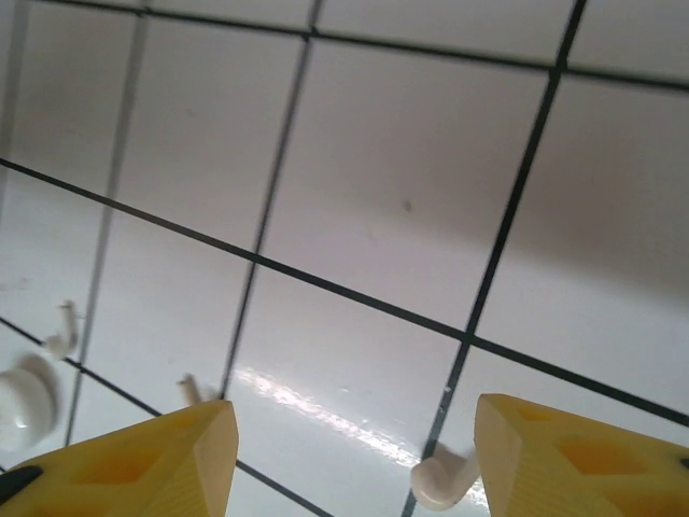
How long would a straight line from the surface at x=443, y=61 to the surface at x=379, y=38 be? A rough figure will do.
3 cm

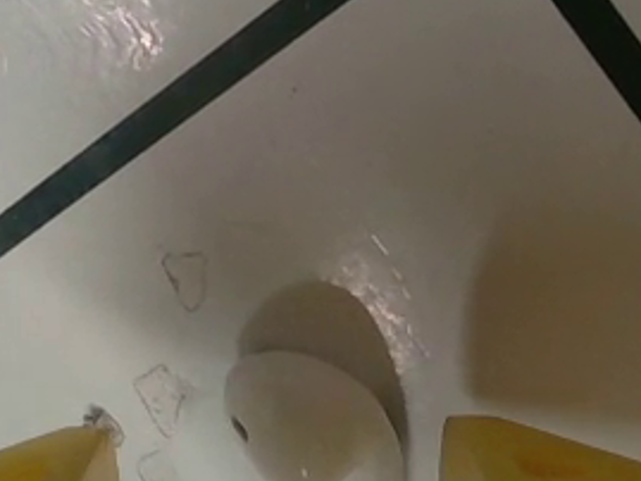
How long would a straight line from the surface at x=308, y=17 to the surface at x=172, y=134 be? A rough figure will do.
2 cm

